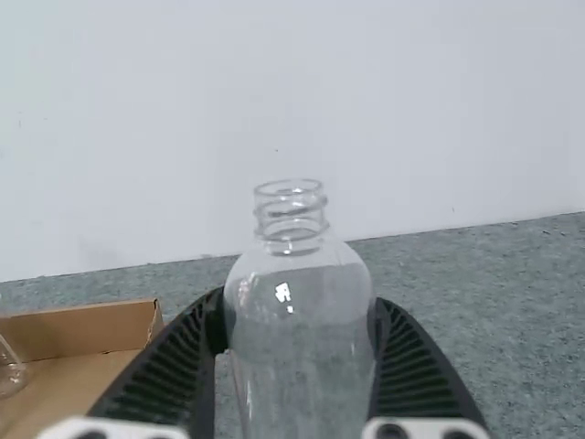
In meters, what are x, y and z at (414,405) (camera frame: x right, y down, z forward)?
(0.023, 0.037, 0.083)

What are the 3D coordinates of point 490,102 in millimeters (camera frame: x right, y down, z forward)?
(234, -145, 513)

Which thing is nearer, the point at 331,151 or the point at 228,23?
the point at 228,23

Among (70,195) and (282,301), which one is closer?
(282,301)

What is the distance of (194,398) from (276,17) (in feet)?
1.40

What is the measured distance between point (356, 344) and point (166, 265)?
451mm

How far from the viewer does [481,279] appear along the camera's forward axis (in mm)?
479

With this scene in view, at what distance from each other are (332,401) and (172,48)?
413 mm

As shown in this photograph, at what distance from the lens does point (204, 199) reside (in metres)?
0.51

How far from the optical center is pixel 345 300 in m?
0.12

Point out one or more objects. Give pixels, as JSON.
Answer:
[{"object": "upright clear bottle", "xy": [294, 302]}]

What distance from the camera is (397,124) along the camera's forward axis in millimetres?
505

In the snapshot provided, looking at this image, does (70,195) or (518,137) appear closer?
(70,195)

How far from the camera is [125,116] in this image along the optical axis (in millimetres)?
451

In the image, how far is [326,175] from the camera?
0.52 meters

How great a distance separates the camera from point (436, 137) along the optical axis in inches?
20.53

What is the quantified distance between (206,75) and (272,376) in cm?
39.8

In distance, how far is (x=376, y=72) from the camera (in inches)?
18.66
